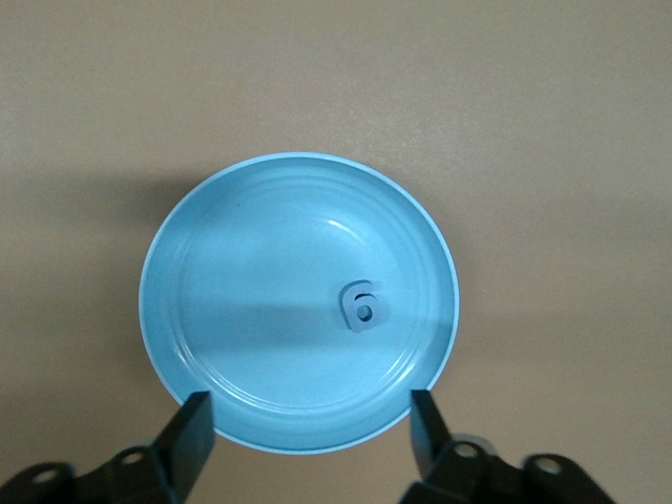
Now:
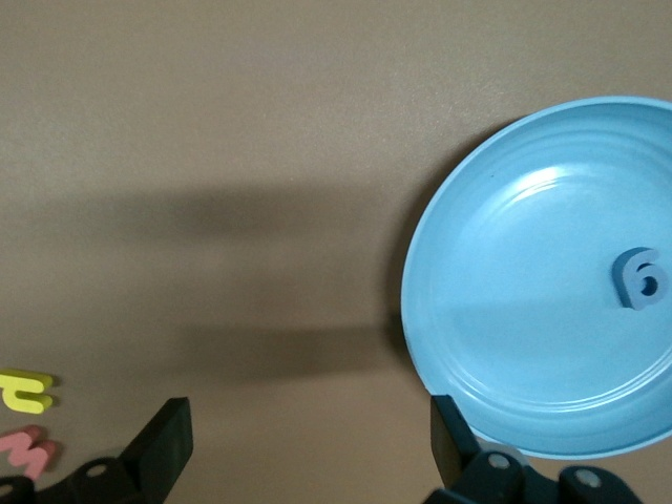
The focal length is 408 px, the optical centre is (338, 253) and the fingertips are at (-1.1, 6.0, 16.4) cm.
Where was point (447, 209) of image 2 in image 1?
[189, 225]
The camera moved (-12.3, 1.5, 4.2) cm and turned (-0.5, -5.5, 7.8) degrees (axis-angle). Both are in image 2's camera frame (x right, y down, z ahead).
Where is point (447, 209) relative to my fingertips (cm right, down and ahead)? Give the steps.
Match in image 1: (189, 225)
Lens distortion: small
Without the rotation = (189, 225) rotated by (0.5, 5.5, -7.8) degrees = (229, 240)
Disparity in x = 229 - 447 = -218 px
Pixels from centre = 229 - 338 = -109 px
Depth = (focal length * move right - pixels from centre * move ahead) / disparity = (408 * (-12.3) - (-109) * 4.2) / (-218) = (-5018.4 - (-457.8)) / (-218) = -4560.6 / (-218) = 20.9 cm
Right of the camera = (x - centre x) * depth / focal length = (447 - 338) * 20.9 / 408 = 5.6 cm
Down from the camera = (y - centre y) * depth / focal length = (209 - 253) * 20.9 / 408 = -2.3 cm
Offset = (right, down, depth) - fingertips = (5.6, -2.3, 20.9) - (-1.1, 6.0, 16.4) = (6.7, -8.3, 4.5) cm
Would the fingertips close on that exact spot? no
